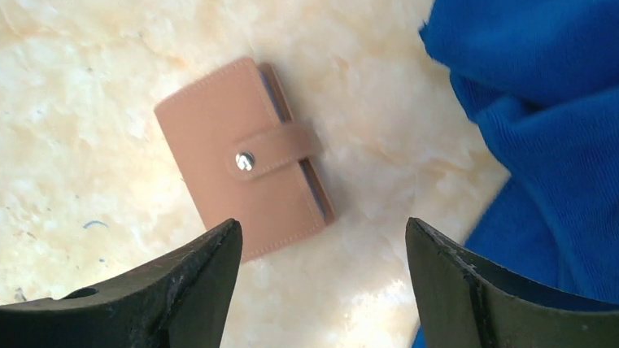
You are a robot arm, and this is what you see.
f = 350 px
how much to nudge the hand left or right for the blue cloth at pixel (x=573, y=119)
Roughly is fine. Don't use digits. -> Right: one hundred three millimetres
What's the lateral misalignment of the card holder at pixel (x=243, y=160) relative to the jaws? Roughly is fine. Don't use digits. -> Left: forty-four millimetres
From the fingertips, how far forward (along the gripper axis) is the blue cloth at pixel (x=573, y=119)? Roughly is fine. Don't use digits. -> Thirty millimetres
